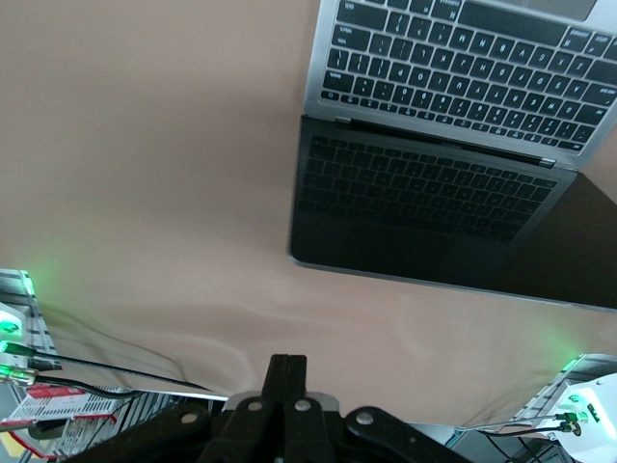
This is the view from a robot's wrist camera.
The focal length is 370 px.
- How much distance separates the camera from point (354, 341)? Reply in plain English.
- I'd say 0.563 m.
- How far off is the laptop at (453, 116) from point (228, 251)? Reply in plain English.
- Roughly 0.292 m in a straight line.
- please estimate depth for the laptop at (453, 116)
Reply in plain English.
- 0.357 m.
